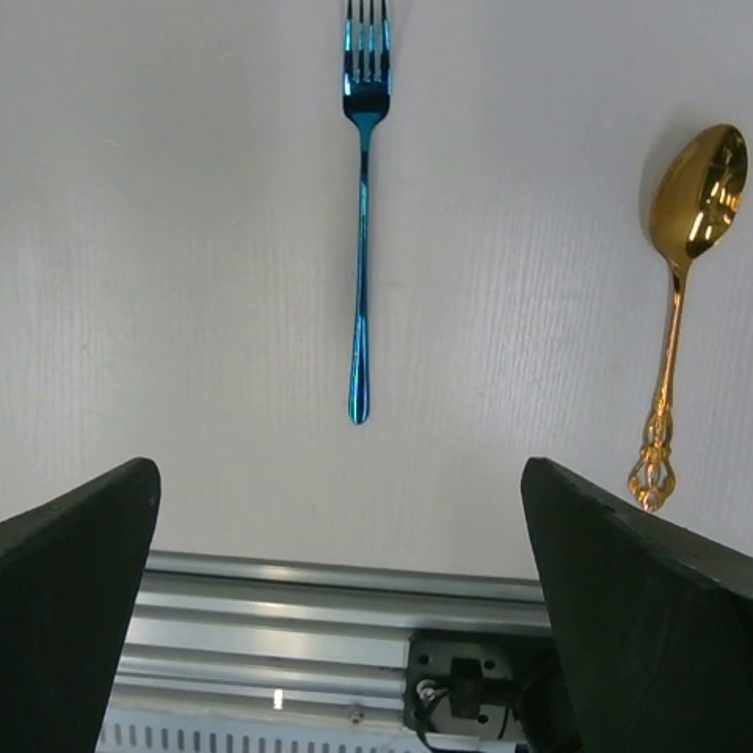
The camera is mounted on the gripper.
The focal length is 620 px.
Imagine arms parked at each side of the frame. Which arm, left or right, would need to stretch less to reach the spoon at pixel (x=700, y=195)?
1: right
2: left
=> 1
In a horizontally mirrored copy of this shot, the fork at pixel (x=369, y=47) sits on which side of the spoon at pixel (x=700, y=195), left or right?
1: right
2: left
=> 1
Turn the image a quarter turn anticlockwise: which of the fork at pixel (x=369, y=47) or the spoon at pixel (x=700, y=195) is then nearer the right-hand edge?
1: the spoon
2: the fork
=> 1
